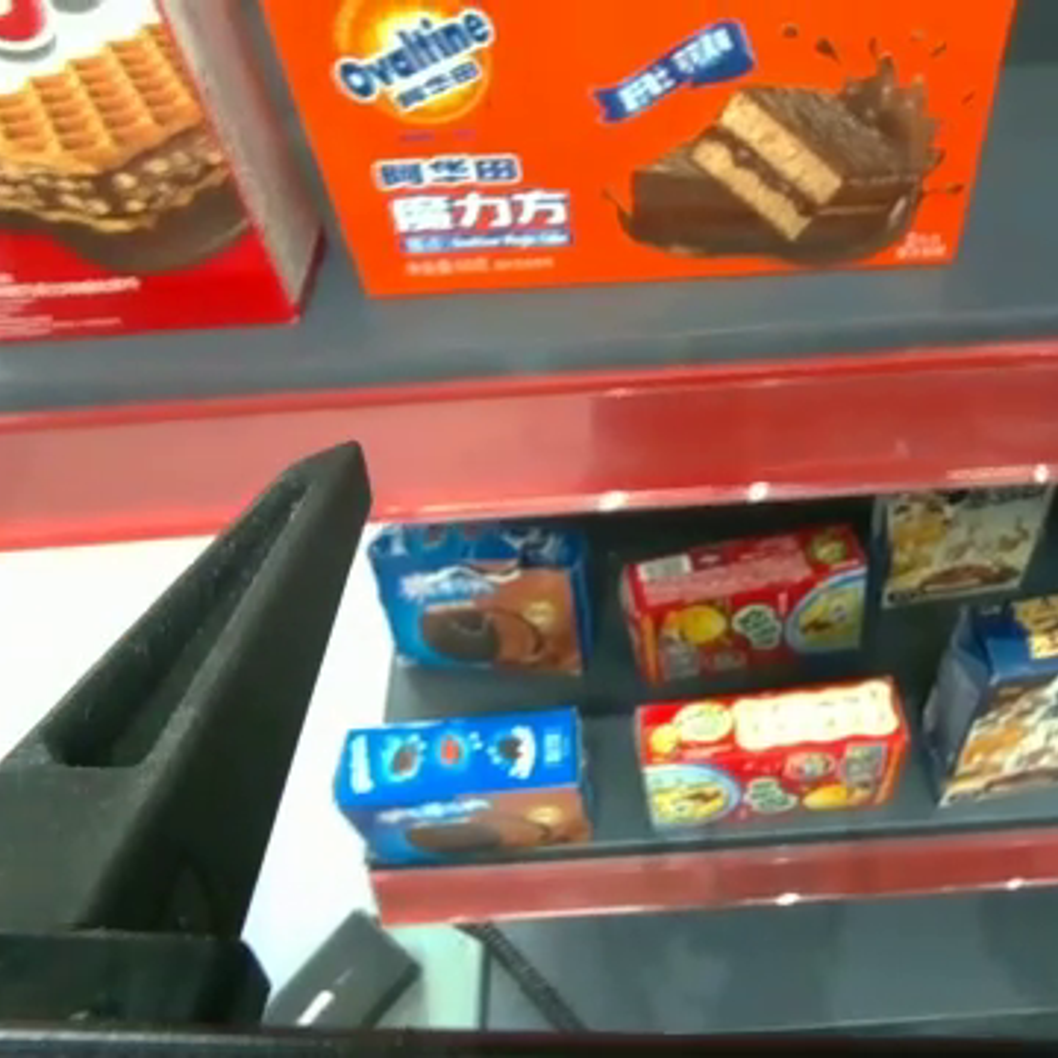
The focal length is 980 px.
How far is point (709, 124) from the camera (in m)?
0.241
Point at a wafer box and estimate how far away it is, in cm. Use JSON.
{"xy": [60, 148], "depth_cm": 23.2}
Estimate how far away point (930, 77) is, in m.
0.234
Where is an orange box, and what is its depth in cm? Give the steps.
Location: (568, 142)
Endpoints: (315, 148), (977, 148)
Size in the image = 977 - 315 = 662 px
True size ~ 17.0 cm
Distance from the camera = focal length * true size / size in the image = 980 * 17.0 / 662 = 25.2 cm
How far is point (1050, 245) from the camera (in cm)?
28.7
